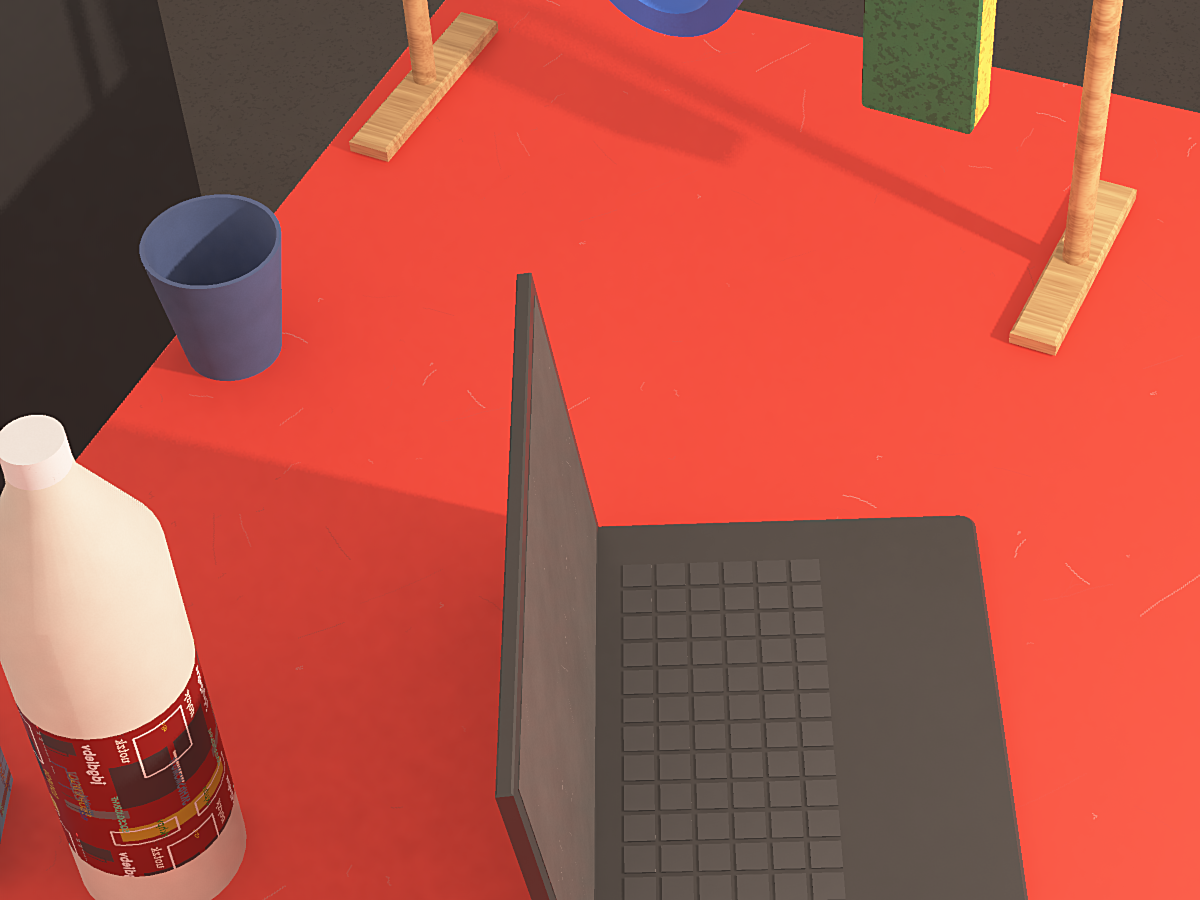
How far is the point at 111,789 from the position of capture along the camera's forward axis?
1.135 meters

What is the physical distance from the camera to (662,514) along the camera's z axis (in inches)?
54.80

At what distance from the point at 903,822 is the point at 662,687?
153mm

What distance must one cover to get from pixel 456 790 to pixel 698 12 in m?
0.541

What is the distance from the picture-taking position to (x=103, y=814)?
1.150 meters

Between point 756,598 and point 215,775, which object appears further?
point 756,598

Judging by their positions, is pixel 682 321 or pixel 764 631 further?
pixel 682 321

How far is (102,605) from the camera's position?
1.051m

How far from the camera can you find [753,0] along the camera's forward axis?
2913 mm

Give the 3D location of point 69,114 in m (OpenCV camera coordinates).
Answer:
(-0.429, -0.272, 1.923)

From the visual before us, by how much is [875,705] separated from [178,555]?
418 mm

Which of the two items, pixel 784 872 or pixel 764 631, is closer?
pixel 784 872

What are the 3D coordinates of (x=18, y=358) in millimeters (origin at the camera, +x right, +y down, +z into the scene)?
(-477, -75, 1951)

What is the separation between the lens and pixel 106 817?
1.152 m

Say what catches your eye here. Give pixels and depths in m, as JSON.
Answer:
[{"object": "bottle", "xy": [110, 679], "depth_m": 1.079}]

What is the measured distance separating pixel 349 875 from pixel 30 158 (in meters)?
0.862

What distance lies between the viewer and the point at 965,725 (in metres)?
1.262

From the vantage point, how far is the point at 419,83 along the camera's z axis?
1.664m
